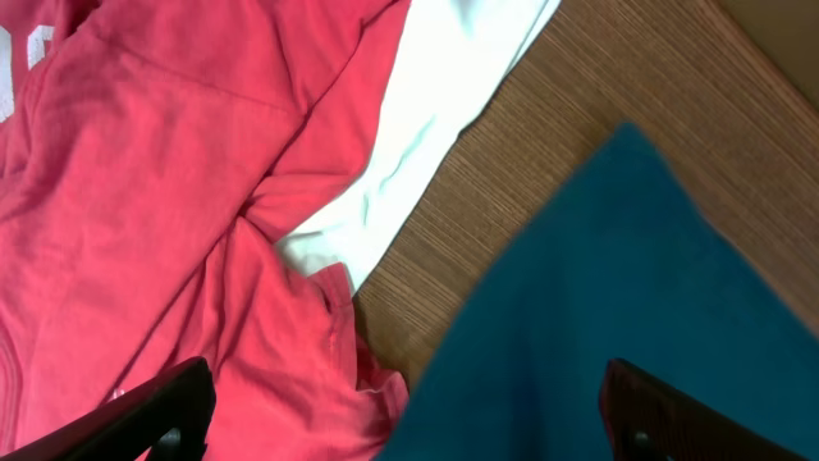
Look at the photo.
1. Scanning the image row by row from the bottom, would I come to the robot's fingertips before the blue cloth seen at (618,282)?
yes
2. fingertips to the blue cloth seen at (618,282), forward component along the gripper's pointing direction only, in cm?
15.5 centimetres
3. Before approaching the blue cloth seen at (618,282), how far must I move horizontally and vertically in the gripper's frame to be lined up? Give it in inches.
5.3 inches right, 2.9 inches down
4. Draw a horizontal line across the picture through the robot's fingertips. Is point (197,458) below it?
yes
